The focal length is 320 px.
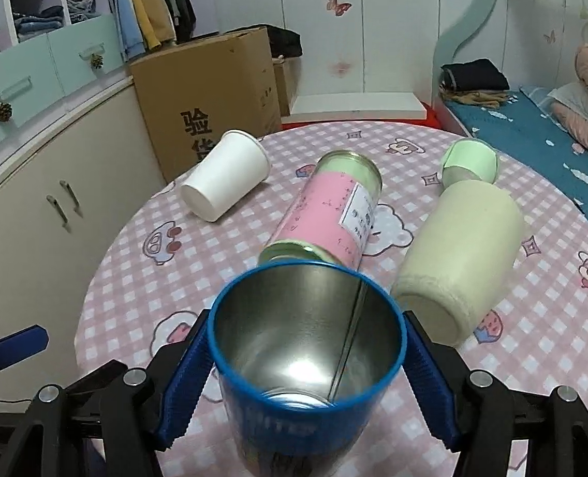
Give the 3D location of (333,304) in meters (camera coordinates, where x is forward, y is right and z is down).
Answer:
(0.129, 0.016, 0.027)

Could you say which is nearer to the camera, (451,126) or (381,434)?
(381,434)

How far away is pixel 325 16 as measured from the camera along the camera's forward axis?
1288 millimetres

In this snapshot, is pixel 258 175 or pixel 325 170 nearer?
pixel 325 170

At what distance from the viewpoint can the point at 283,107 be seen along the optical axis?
133.4 centimetres

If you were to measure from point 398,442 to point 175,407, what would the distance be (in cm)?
14.5

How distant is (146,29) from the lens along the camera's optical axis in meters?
0.93

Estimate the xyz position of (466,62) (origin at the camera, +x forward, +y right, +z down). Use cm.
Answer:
(130.4, 89.4, -92.2)

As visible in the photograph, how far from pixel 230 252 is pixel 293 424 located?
22.4cm

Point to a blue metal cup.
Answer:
(306, 395)

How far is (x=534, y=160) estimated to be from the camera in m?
0.84

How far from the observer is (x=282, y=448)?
0.10 meters

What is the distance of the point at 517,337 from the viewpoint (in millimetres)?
185

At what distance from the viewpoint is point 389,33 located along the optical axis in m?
1.30

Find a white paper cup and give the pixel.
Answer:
[225, 183]

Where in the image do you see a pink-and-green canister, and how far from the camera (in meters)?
(332, 219), 0.215 meters

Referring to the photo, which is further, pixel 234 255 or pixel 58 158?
pixel 58 158

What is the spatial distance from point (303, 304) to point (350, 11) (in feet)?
5.29

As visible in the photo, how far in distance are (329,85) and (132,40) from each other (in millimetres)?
1012

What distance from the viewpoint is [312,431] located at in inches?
3.45

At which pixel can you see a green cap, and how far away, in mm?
[473,157], 276 mm
